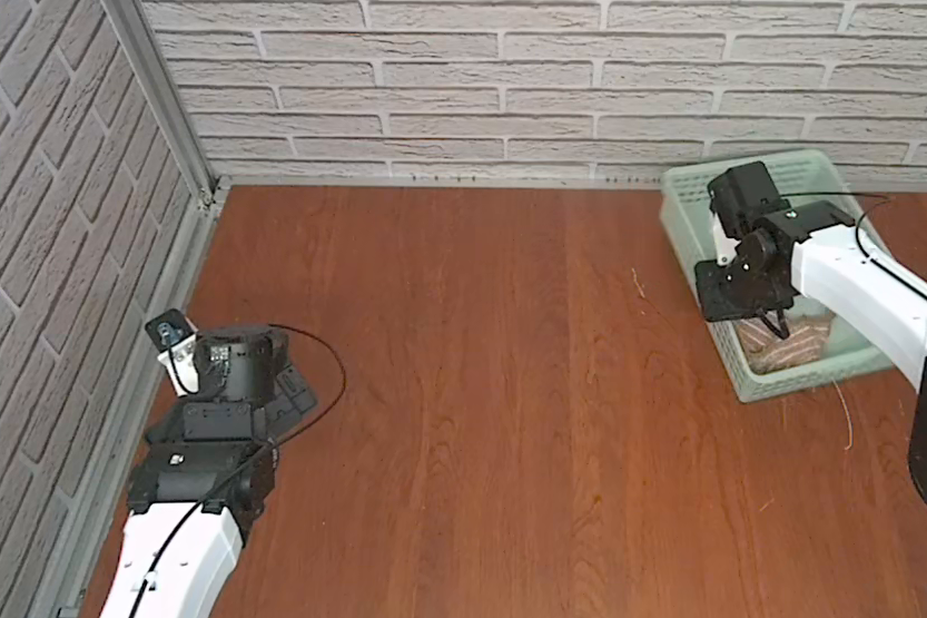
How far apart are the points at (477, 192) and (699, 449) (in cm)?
52.2
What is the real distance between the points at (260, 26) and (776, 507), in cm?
87.8
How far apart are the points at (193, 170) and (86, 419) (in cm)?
41.3
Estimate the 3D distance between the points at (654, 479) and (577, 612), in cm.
17.6
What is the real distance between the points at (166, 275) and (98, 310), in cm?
18.5
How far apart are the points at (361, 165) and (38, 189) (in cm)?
46.5
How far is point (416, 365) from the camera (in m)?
1.033
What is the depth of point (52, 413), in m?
0.902
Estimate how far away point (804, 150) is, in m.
1.195
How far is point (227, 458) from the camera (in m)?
0.560
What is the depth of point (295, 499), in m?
0.920
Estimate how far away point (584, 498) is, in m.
0.923
